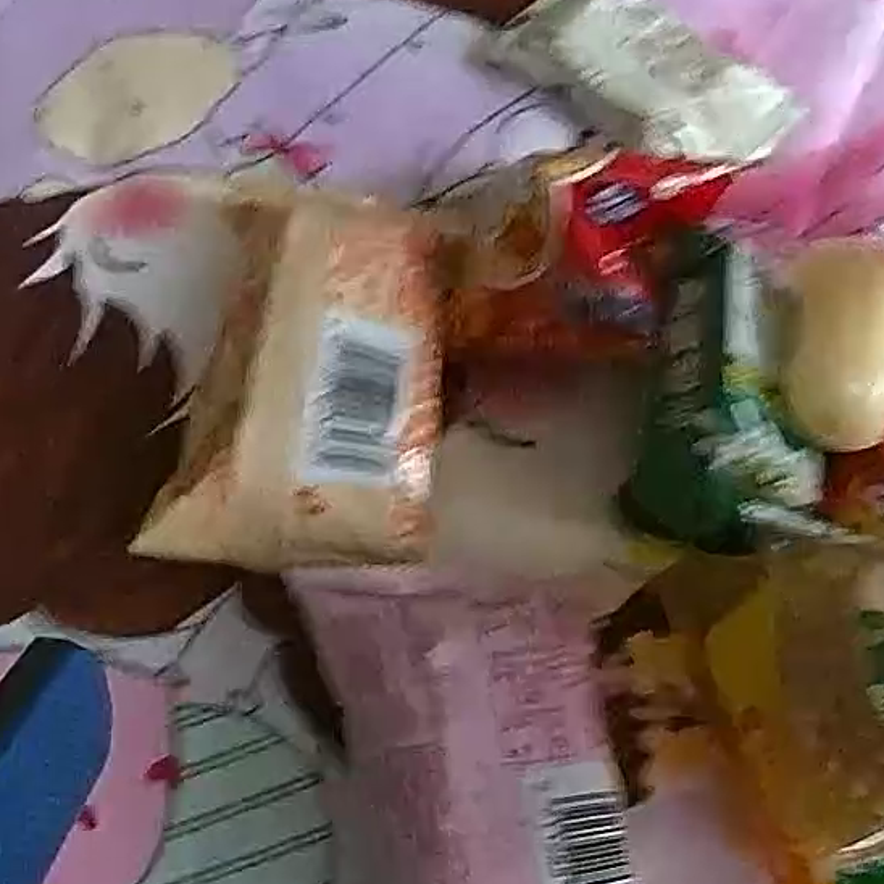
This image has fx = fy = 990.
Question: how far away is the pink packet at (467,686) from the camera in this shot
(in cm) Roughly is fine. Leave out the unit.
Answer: 17

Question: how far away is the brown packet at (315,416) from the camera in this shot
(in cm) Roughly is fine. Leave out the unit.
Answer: 21

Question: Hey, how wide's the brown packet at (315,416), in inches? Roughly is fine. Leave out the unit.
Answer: 2

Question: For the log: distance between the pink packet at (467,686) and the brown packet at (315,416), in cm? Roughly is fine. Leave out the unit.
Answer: 7

